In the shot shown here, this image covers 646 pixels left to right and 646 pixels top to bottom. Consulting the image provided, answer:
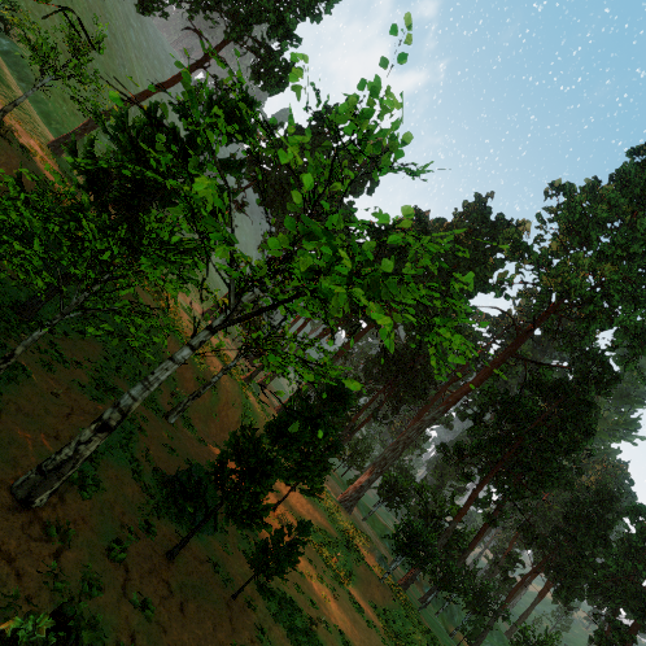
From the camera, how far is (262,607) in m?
15.5

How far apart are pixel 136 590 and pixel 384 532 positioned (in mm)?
49024

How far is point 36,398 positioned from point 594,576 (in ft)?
173

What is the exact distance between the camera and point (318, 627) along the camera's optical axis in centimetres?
1781

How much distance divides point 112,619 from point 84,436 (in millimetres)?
4361

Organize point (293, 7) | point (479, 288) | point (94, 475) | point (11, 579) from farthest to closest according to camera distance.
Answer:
point (479, 288)
point (293, 7)
point (94, 475)
point (11, 579)

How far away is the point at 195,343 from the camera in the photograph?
1123 centimetres

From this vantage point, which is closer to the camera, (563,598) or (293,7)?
(293,7)

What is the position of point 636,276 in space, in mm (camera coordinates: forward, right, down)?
(38304, 30352, -4394)

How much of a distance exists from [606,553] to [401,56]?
53248 mm

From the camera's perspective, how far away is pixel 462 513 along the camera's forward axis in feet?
116

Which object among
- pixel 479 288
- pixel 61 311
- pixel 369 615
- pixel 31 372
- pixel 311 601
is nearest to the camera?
pixel 61 311

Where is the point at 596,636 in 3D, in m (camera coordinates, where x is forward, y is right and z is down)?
(36.28, 26.42, 30.34)

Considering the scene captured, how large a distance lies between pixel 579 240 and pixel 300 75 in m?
41.0

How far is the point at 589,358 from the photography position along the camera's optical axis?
40.5 m

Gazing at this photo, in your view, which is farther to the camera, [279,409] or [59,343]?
[279,409]

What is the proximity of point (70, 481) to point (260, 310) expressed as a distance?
768 cm

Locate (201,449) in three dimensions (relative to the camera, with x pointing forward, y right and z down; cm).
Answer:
(2489, -714, 761)

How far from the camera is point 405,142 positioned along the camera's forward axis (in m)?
8.07

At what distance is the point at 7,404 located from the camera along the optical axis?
12.9 metres

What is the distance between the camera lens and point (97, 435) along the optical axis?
1061cm

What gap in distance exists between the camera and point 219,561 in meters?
15.9
